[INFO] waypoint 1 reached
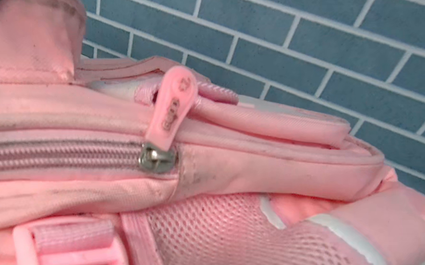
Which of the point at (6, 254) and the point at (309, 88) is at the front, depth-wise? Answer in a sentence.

It looks like the point at (6, 254) is nearer.

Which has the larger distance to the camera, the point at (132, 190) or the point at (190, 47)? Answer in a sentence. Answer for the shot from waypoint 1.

The point at (190, 47) is the more distant one.

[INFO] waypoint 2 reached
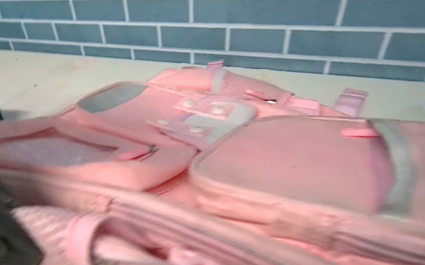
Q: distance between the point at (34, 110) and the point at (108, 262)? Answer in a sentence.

The distance is about 471 mm.

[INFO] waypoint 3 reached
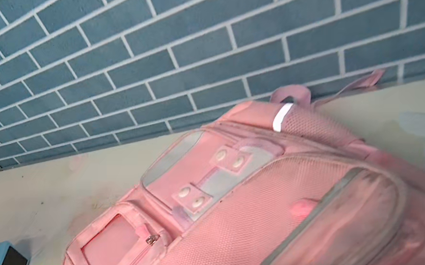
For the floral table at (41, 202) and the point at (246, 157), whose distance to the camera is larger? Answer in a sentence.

The floral table at (41, 202) is deeper.

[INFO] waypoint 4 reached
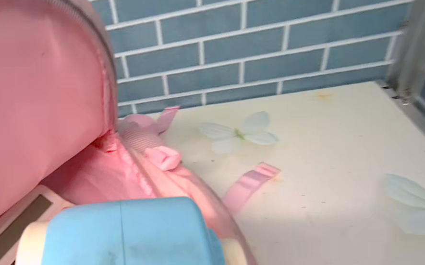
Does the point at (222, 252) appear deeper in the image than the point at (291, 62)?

no

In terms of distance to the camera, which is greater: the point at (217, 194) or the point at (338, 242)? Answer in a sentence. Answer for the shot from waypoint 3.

The point at (217, 194) is more distant.

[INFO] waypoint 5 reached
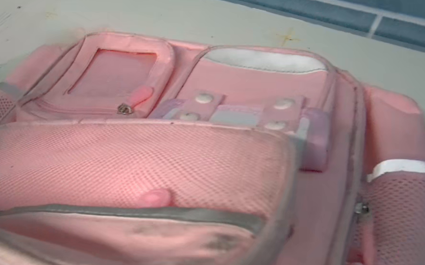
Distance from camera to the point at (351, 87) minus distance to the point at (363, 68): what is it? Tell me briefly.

-120 mm, approximately.

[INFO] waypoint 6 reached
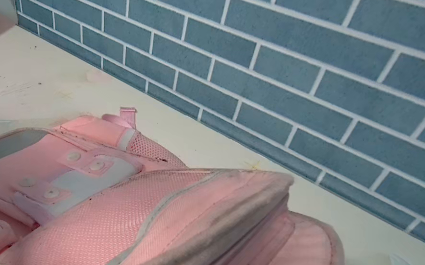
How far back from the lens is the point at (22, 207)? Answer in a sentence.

It's roughly 250 mm from the lens.

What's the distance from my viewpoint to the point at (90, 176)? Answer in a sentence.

That's 310 mm.

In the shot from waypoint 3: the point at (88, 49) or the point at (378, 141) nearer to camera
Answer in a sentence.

The point at (378, 141) is in front.

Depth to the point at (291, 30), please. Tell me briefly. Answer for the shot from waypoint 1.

About 476 mm.

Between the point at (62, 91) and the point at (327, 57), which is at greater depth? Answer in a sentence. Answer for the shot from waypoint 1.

The point at (327, 57) is further.

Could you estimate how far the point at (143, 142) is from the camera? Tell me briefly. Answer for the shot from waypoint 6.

Looks like 403 mm.

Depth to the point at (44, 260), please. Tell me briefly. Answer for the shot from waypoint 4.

Somewhere near 88 mm.

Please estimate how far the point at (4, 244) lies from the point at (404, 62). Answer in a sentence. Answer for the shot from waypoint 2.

It comes to 568 mm.

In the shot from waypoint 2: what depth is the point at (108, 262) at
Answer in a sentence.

The camera is 107 mm from the point at (108, 262).

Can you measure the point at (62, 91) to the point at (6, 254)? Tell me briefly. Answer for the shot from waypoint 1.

Somewhere around 61 mm.

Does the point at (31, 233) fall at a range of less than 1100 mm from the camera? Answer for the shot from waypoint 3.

yes

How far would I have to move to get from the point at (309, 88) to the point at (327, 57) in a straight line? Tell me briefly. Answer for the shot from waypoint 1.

About 38 mm apart.

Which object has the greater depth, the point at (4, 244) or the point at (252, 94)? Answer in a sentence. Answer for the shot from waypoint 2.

The point at (252, 94) sits farther back.

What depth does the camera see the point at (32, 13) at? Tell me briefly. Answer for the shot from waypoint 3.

511 mm from the camera.

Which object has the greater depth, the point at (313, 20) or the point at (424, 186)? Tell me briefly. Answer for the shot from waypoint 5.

The point at (313, 20).

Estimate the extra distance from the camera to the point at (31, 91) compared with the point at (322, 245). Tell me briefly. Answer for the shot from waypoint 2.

Something like 403 mm.

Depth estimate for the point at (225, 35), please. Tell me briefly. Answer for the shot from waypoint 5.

468 mm or so.

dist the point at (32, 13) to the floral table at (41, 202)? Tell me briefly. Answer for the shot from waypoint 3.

Approximately 323 mm.

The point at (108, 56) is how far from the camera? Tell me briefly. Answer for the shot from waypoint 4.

Depth: 247 mm.

